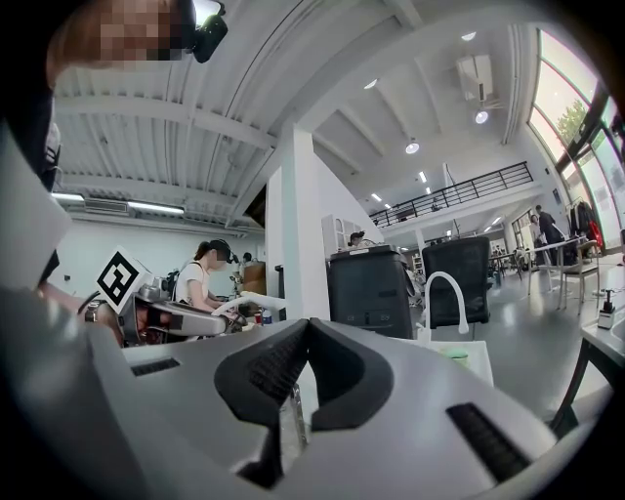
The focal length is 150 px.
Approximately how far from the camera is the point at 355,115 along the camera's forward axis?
3.57 metres

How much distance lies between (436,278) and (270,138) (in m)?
2.22

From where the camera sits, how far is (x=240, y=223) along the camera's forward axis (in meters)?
3.73

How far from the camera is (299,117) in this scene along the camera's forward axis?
118.7cm

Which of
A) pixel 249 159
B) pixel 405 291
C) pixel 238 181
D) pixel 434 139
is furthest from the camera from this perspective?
pixel 434 139

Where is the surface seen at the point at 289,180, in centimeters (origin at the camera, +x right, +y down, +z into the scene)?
(-19.3, -53.6, 111.8)

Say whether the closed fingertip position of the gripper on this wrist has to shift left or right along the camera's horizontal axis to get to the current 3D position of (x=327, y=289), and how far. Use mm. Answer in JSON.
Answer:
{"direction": "right", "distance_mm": 110}

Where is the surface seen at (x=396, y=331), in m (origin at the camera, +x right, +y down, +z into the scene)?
(0.546, 0.555, 0.812)

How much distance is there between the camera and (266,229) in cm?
190.4

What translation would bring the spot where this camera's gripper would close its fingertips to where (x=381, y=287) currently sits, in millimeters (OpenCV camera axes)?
(456, 217, 802)

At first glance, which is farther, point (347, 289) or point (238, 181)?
point (238, 181)

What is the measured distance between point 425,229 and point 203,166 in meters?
6.25

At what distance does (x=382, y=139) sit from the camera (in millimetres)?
4317

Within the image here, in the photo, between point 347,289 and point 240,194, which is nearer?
point 347,289

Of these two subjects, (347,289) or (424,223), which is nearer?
(347,289)

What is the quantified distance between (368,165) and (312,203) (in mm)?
5943

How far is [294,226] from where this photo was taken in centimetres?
100.3

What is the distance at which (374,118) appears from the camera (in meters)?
3.62

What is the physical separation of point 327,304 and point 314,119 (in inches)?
66.20

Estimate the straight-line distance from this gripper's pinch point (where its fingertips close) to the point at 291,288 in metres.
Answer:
0.91

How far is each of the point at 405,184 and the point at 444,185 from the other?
1.56 metres

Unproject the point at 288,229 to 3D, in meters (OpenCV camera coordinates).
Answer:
(-0.181, -0.123, 1.057)

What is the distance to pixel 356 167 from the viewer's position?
18.644 ft

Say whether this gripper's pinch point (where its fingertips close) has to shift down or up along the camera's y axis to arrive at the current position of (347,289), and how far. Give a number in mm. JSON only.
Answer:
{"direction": "down", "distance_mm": 254}

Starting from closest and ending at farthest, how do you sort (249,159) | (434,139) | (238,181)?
(249,159), (238,181), (434,139)

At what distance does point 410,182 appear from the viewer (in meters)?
5.09

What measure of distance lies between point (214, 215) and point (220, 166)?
1.81 meters
